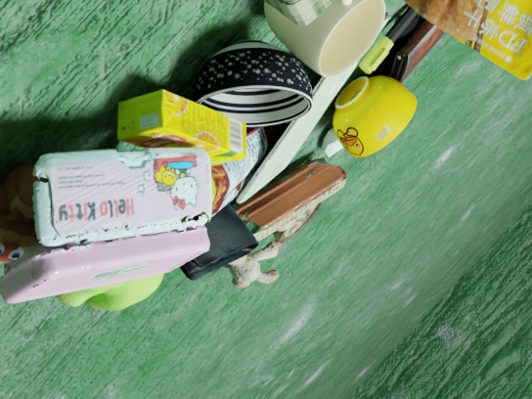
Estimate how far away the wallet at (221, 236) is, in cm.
107.9
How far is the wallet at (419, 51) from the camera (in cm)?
122.7
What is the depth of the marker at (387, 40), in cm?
115.1
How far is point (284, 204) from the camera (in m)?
1.19
